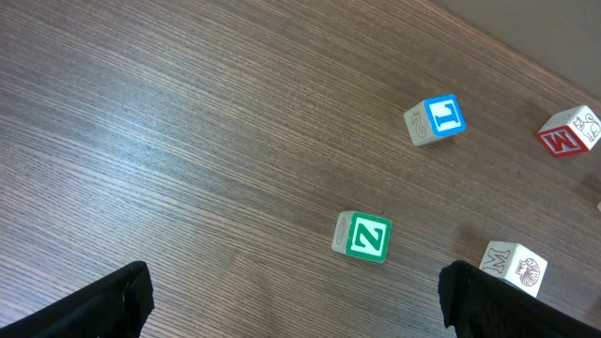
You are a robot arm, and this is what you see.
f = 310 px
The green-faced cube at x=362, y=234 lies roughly 121 mm from the fingertips.
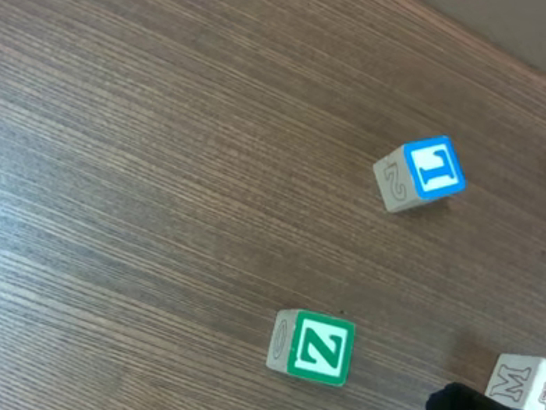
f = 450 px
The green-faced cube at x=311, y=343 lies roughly 121 mm from the fingertips.
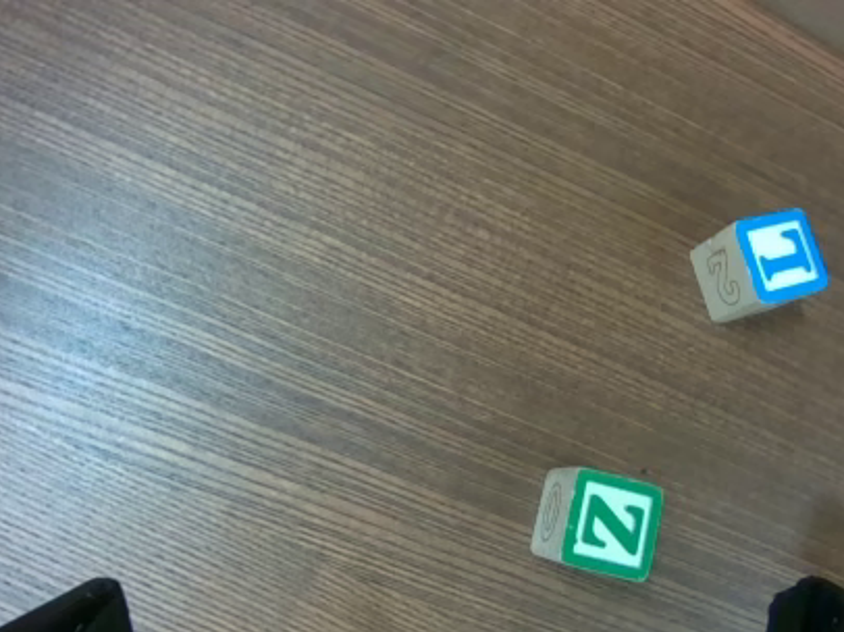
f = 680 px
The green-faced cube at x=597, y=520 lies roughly 121 mm from the fingertips.
